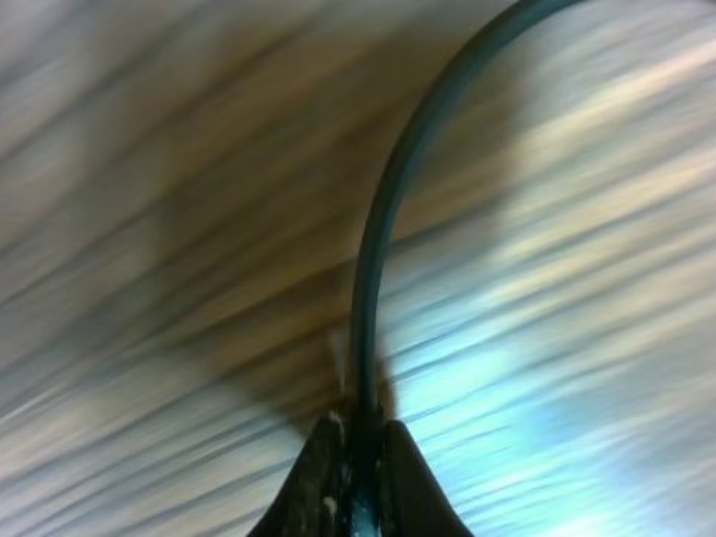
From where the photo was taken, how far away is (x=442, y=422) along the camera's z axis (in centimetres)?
9.9

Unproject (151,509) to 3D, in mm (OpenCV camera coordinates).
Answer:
(-43, 51, 103)

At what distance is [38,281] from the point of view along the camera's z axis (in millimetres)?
82

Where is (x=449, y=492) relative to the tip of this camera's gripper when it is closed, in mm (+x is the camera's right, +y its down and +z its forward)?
(17, 16, 12)

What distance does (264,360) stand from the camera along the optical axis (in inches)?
3.56

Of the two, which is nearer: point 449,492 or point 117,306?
point 117,306

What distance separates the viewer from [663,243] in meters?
0.09

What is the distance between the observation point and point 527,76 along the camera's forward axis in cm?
7.4

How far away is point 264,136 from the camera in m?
0.07

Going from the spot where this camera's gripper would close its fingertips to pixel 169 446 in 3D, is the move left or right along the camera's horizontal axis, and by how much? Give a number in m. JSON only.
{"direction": "left", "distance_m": 0.041}

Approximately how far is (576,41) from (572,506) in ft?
0.33

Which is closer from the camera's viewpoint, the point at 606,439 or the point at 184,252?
the point at 184,252

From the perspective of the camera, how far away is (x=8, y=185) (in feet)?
0.25

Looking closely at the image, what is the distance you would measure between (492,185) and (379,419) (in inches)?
1.91

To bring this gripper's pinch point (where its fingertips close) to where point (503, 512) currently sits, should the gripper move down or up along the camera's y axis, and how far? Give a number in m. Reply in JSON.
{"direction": "down", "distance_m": 0.022}

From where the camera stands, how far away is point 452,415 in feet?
0.32

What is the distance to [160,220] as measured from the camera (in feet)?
0.26

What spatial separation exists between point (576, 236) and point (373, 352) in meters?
0.04

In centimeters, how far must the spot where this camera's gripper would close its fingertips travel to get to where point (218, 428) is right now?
3.1

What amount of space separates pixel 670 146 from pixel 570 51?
0.99 inches

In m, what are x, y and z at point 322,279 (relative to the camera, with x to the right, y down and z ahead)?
(-0.006, 0.002, 0.085)

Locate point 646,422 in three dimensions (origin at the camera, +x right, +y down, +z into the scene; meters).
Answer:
(0.064, 0.034, 0.104)

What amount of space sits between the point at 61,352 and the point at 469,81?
8.3 centimetres

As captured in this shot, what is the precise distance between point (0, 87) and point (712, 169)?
11.4cm

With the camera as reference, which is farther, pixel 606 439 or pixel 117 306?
pixel 606 439
